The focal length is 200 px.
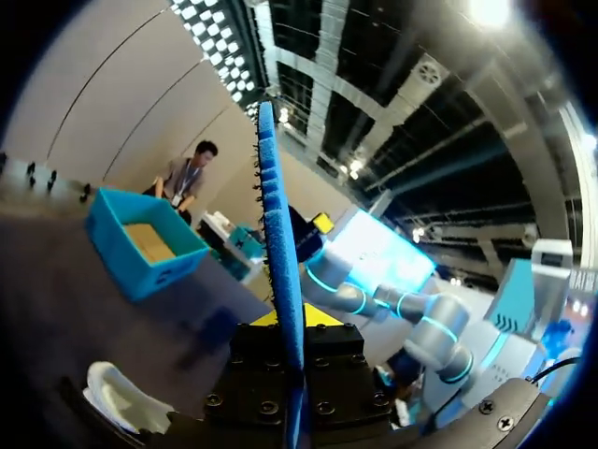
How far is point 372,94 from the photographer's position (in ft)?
10.39

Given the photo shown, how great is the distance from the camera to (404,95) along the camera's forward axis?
2482 millimetres

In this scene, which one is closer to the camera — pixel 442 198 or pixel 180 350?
pixel 180 350

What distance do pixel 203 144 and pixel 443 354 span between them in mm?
2208

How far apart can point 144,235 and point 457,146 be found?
4.61m

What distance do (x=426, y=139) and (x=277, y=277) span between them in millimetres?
4626

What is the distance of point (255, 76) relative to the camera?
14.831 feet

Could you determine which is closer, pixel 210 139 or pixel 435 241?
pixel 210 139

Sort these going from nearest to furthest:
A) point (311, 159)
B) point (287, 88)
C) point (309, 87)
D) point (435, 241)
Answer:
point (309, 87)
point (287, 88)
point (435, 241)
point (311, 159)

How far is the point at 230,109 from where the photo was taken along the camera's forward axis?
81.44 inches

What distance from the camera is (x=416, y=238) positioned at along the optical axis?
18.801ft

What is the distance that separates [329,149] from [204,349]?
6.42m

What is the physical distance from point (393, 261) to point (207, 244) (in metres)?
1.84

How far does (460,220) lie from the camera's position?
4073 mm

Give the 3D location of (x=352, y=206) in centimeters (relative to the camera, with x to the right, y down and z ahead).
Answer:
(69.2, -28.3, 238.9)

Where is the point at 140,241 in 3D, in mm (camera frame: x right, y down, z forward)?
(-564, 46, 549)

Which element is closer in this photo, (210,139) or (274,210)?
(274,210)

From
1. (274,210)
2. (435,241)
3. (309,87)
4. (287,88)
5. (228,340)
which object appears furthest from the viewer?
(435,241)

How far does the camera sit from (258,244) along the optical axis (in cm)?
172.7

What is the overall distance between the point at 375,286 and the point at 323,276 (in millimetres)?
1493

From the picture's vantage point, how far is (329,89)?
3.71 m

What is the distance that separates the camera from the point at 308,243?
35.2 centimetres

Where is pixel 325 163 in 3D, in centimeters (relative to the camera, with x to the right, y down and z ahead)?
(96.9, -223.5, 642.8)
